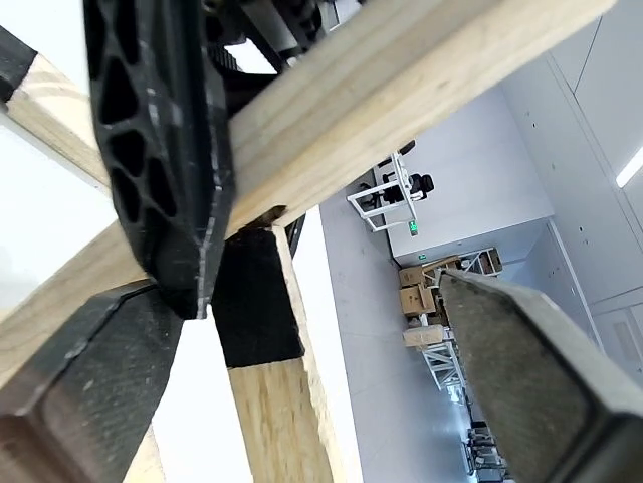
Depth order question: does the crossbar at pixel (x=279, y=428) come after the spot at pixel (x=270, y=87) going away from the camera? Yep
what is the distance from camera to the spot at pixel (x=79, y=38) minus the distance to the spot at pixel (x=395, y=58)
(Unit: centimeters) Around 16.1 cm, I think.
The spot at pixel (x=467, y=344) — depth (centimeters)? The camera is 8.3 cm from the spot at pixel (x=467, y=344).
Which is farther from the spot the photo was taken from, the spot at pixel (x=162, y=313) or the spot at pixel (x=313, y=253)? The spot at pixel (x=313, y=253), it's more distant.
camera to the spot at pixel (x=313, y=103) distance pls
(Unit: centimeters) 6.2 cm or so.
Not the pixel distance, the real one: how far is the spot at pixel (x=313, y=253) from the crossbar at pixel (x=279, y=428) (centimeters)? Around 40.2 cm.
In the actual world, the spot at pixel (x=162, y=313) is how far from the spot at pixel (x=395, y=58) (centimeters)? My estimate is 7.9 cm.
